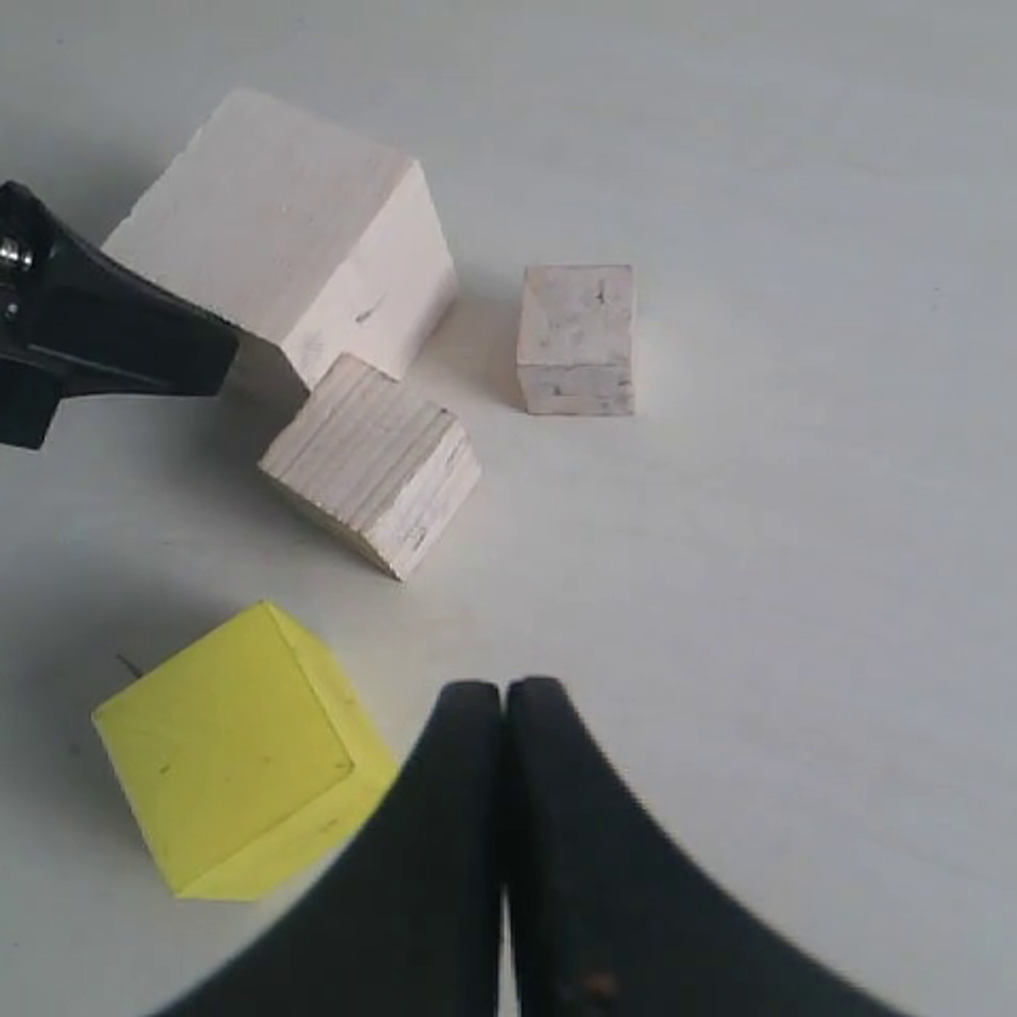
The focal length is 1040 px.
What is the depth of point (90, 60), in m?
0.500
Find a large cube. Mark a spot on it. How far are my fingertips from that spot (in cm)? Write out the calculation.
Where the fingertips would meet: pixel (503, 759), depth: about 12.0 cm
Large cube: pixel (293, 242), depth: about 33.8 cm
Forward = object depth - fingertip depth = 33.8 - 12.0 = 21.8 cm
Right of the fingertips: about -6.5 cm
Down from the fingertips: about -10.6 cm
Total distance = sqrt(forward^2 + right^2 + down^2) = sqrt(21.8^2 + (-6.5)^2 + (-10.6)^2) = 25.1 cm
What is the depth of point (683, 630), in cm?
34.8
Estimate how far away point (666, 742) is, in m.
0.335
